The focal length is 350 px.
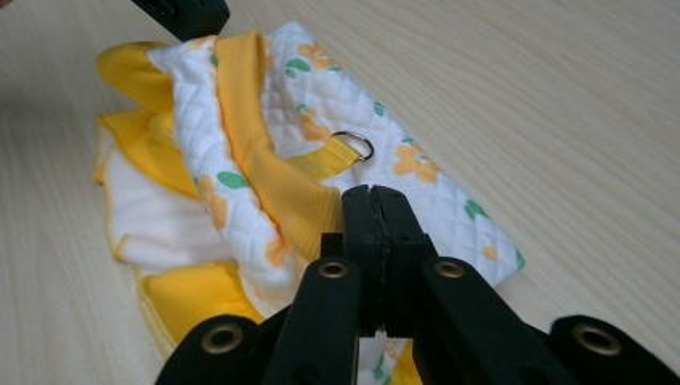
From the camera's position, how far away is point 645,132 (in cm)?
23.3

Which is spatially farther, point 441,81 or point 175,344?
point 441,81

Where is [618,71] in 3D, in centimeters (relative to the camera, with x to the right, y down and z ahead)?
(21.1, -9.2, 26.2)

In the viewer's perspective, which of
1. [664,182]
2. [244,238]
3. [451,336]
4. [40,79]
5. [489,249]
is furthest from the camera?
[40,79]

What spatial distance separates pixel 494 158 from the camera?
0.221 metres

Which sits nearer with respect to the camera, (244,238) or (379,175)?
(244,238)

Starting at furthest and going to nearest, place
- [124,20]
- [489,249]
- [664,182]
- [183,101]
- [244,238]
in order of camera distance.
[124,20]
[664,182]
[489,249]
[183,101]
[244,238]

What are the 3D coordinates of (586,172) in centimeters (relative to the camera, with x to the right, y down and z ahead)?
(15.4, -1.2, 21.6)

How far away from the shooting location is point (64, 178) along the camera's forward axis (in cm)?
21.2

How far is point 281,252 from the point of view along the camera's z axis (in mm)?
111

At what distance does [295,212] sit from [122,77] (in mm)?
133

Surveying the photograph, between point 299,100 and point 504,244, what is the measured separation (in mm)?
132

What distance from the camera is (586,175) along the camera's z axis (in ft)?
0.704

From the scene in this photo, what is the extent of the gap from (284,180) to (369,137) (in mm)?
92

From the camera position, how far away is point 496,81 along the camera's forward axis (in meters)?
0.256

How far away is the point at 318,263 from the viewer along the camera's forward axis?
7.1 cm

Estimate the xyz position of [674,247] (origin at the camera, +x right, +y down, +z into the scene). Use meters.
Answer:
(0.184, 0.031, 0.191)

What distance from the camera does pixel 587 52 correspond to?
0.273 meters

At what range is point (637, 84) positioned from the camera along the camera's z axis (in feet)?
0.839

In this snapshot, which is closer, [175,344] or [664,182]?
[175,344]

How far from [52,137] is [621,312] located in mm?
349

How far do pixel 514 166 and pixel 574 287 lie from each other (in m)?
0.078
